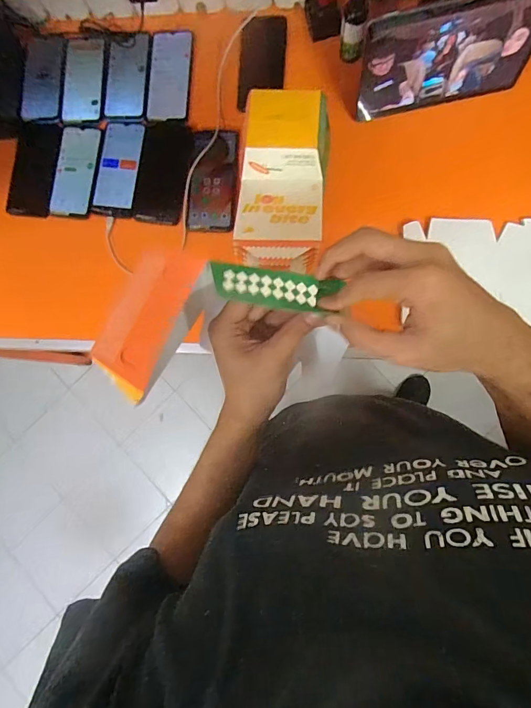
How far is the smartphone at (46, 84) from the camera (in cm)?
71.4
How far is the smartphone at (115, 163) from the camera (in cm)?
68.8
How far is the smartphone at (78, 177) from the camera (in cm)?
69.4
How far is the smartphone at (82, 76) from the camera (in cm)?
70.9
